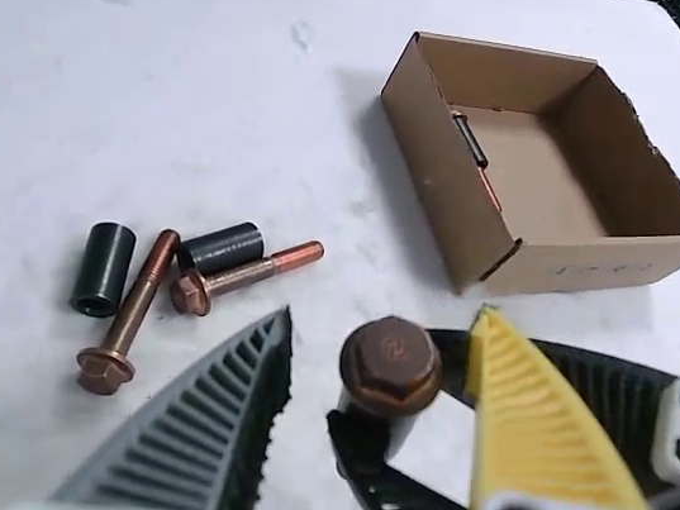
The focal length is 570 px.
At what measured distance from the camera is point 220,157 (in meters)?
0.28

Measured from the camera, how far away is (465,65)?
1.136 ft

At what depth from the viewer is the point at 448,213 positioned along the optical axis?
0.29m

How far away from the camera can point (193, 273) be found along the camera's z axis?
22.7 cm

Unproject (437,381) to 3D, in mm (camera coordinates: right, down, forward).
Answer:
(19, 24, 110)

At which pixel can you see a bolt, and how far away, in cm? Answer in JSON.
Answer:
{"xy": [132, 314], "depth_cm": 21.4}

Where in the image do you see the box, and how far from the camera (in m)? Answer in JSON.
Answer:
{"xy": [434, 175], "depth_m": 0.305}

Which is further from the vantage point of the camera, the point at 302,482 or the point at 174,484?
the point at 302,482

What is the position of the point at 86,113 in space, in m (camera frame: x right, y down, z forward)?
(-0.121, -0.068, 0.270)

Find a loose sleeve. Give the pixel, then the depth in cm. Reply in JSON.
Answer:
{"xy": [103, 267], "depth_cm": 21.5}

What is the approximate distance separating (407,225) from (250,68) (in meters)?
0.13

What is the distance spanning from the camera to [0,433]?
0.615 feet

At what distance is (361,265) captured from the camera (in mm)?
279

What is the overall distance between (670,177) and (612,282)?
79 mm

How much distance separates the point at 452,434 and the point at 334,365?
0.06 m

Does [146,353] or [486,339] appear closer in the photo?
[486,339]

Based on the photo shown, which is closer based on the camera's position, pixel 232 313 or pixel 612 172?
pixel 232 313

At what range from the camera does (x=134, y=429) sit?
0.09 m

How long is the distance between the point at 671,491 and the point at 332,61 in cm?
31.2

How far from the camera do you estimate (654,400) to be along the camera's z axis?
112mm
